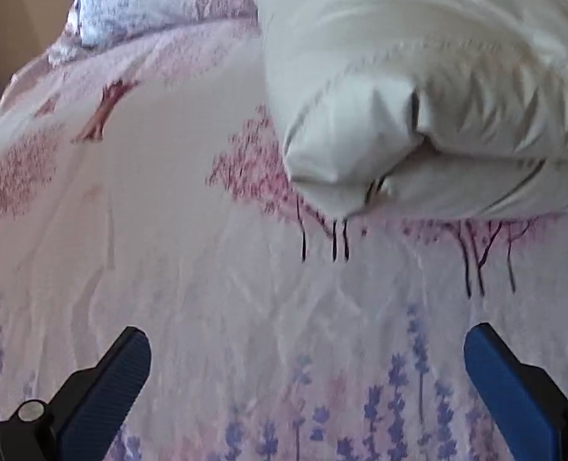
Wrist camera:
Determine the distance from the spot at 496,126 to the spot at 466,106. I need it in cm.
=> 1.7
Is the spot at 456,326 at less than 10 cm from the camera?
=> No
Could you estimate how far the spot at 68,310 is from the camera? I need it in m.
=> 0.194
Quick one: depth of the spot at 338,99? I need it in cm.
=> 12.1
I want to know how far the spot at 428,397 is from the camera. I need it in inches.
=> 5.9
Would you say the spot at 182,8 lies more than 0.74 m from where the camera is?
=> No
